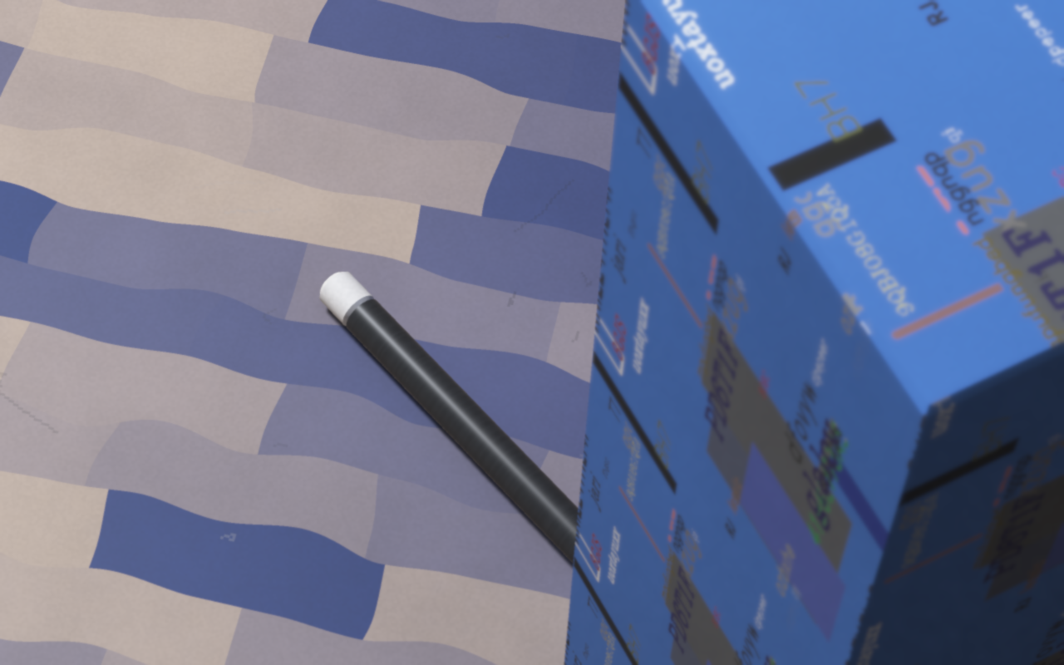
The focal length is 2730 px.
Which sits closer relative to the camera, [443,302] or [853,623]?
[853,623]

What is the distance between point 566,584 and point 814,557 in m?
0.17

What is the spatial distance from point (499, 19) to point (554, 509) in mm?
114

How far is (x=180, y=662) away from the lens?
1.564ft

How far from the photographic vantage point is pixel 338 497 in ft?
1.62

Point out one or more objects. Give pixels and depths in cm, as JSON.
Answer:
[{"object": "pen", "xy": [453, 410], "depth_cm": 49.5}]

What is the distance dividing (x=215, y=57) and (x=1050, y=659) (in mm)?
243

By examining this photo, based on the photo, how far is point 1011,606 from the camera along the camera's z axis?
1.095 ft

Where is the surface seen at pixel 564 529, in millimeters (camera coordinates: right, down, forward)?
(6, 35, 484)

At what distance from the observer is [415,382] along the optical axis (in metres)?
0.50

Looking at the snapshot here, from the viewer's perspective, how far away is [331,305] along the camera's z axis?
0.51 metres

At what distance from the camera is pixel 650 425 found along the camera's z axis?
1.159 feet

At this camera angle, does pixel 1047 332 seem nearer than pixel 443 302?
Yes

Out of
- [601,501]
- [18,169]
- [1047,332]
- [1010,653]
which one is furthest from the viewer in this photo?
[18,169]

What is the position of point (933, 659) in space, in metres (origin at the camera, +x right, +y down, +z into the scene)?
(0.049, 0.040, 0.336)

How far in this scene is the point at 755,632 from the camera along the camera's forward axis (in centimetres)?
34.8

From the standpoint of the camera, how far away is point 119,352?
508mm
